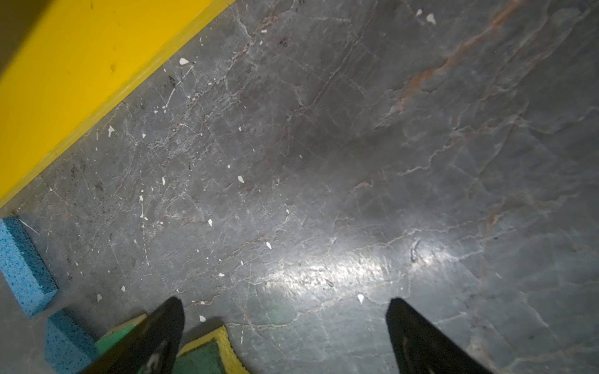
Identify whichever of point x=521, y=203 and point x=158, y=79 lies farther from the camera. Use a full sentence.
=> Of point x=521, y=203 and point x=158, y=79, the camera is farther from point x=158, y=79.
I'm trying to figure out if point x=267, y=216 or point x=460, y=226 is closer to the camera. Which? Use a full sentence.
=> Of point x=267, y=216 and point x=460, y=226, the camera is closer to point x=460, y=226.
What's the front-to-back distance from point x=213, y=296 to point x=49, y=155, relative to the camera? Roughly is fine. Use a full sentence.
=> Seen from the camera, point x=49, y=155 lies further off than point x=213, y=296 by about 39 millimetres.
what depth is point x=532, y=142 at
Roughly is fine. Tell me briefly.
=> Point x=532, y=142 lies at roughly 114 millimetres from the camera.
What's the straight distance from point x=158, y=79 over to point x=49, y=155? Roughly is fine. Tell me briefly.
=> As the crow flies, point x=158, y=79 to point x=49, y=155 is 176 millimetres.
What's the as-the-crow-flies distance from point x=521, y=203 to point x=460, y=226? Roughly is fine. Use a full sentence.
=> Measured point to point, point x=521, y=203 and point x=460, y=226 are 31 millimetres apart.
